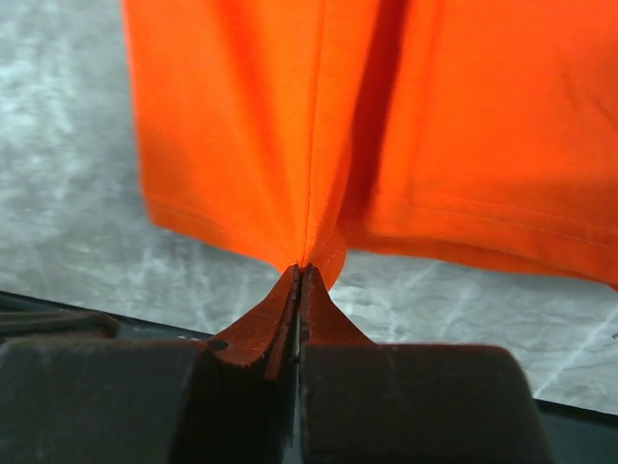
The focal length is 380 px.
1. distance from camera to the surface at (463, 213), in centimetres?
14.5
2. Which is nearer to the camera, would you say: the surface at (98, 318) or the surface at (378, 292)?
surface at (98, 318)
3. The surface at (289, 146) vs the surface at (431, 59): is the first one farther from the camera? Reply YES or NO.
YES.
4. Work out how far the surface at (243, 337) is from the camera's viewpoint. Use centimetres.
8.1
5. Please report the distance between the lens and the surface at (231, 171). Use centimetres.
17.7
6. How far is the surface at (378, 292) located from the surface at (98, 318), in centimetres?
12.0
